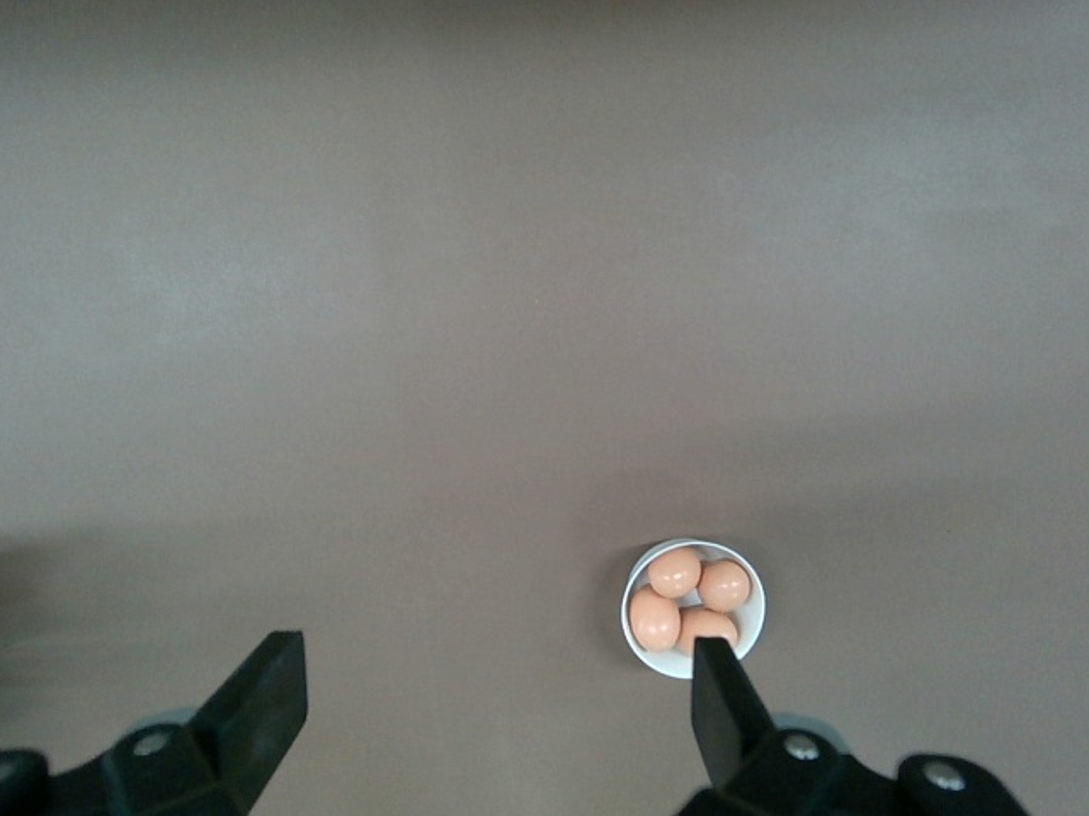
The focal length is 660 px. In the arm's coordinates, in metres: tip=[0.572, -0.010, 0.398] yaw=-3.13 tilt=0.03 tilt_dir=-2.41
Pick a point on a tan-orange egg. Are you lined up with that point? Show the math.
Tan-orange egg: pixel (724, 585)
Spot straight below the gripper: (521, 435)
Offset right in the picture ≈ 0.164 m
Offset up in the picture ≈ -0.121 m
Picture right, in the arm's axes = (cos(yaw), sin(yaw)) = (cos(-3.13), sin(-3.13)) = (-1.000, -0.012)
Picture up, in the arm's axes = (-sin(yaw), cos(yaw)) = (0.012, -1.000)
Move = offset right · picture right + offset up · picture up = 0.164 · (-1.000, -0.012) + (-0.121) · (0.012, -1.000) = (-0.165, 0.119) m
Goal = tip + move = (0.572, -0.010) + (-0.165, 0.119) = (0.407, 0.109) m
Length of the move = √((-0.165)² + 0.119²) = 0.203 m
Lined up (within 0.02 m)? 0.203 ≥ 0.02, so no
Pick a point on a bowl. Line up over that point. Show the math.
Bowl: pixel (674, 663)
Spot straight below the gripper: (521, 435)
Offset right in the picture ≈ 0.125 m
Offset up in the picture ≈ -0.188 m
Picture right, in the arm's axes = (cos(yaw), sin(yaw)) = (cos(-3.13), sin(-3.13)) = (-1.000, -0.012)
Picture up, in the arm's axes = (-sin(yaw), cos(yaw)) = (0.012, -1.000)
Move = offset right · picture right + offset up · picture up = 0.125 · (-1.000, -0.012) + (-0.188) · (0.012, -1.000) = (-0.127, 0.186) m
Goal = tip + move = (0.572, -0.010) + (-0.127, 0.186) = (0.445, 0.176) m
Length of the move = √((-0.127)² + 0.186²) = 0.225 m
Lined up before moving (within 0.02 m)? 0.225 ≥ 0.02, so no
